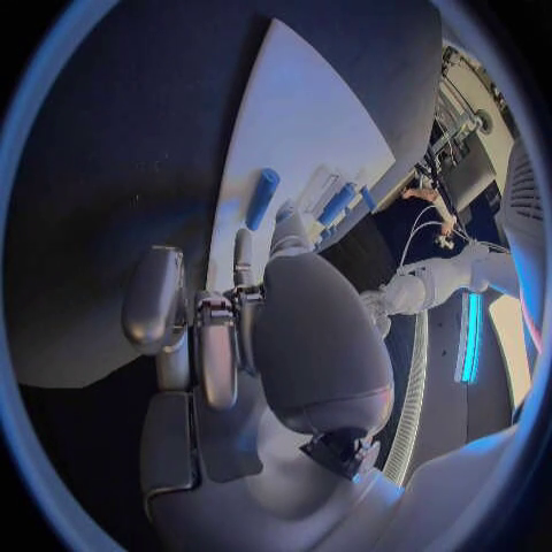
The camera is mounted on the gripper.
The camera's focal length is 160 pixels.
[request] Which one is less deep in the scene, the small blue peg at (262, 197) or the spot at pixel (378, 163)? Use a full sentence.
[reply] Comparing the small blue peg at (262, 197) with the spot at pixel (378, 163), the nearer to the camera is the small blue peg at (262, 197).
[request] Which one is less deep in the scene, the spot at pixel (229, 223) or the spot at pixel (178, 151)? Use a full sentence.
[reply] Comparing the spot at pixel (229, 223) with the spot at pixel (178, 151), the nearer to the camera is the spot at pixel (178, 151).
[request] Which one is less deep in the scene, the spot at pixel (181, 185) or the spot at pixel (322, 171)? Use a full sentence.
[reply] Comparing the spot at pixel (181, 185) with the spot at pixel (322, 171), the nearer to the camera is the spot at pixel (181, 185).
[request] Which one is less deep in the scene, the spot at pixel (250, 151) or the spot at pixel (168, 243)? Use a full sentence.
[reply] Comparing the spot at pixel (250, 151) with the spot at pixel (168, 243), the nearer to the camera is the spot at pixel (250, 151).
